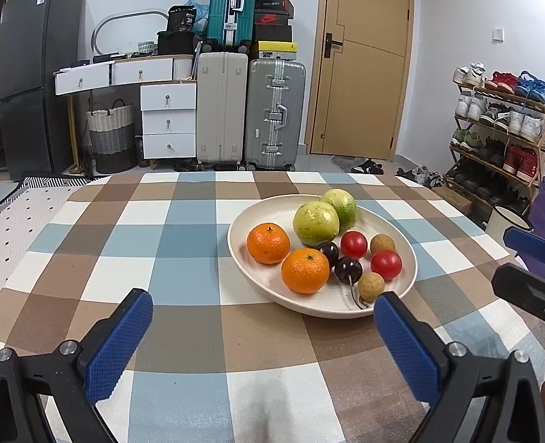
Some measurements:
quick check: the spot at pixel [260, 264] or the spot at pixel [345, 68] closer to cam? the spot at pixel [260, 264]
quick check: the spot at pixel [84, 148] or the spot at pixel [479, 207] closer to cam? the spot at pixel [479, 207]
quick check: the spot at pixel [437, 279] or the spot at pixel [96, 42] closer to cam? the spot at pixel [437, 279]
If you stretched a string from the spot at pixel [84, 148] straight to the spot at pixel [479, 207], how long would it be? 9.8 feet
